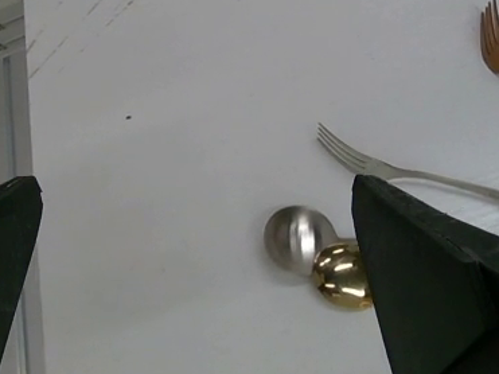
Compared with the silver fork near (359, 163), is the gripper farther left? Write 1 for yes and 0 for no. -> 1
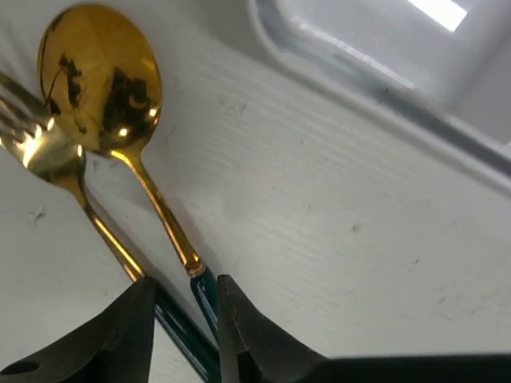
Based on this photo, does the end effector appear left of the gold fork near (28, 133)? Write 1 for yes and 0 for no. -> 0
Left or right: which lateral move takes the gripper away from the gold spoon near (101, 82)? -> right
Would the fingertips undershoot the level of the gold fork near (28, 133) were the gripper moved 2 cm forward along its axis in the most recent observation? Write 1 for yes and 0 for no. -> 1
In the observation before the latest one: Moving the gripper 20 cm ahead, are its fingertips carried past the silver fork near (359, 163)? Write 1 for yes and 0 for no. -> 1
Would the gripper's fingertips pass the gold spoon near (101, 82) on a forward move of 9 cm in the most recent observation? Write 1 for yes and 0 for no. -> 1
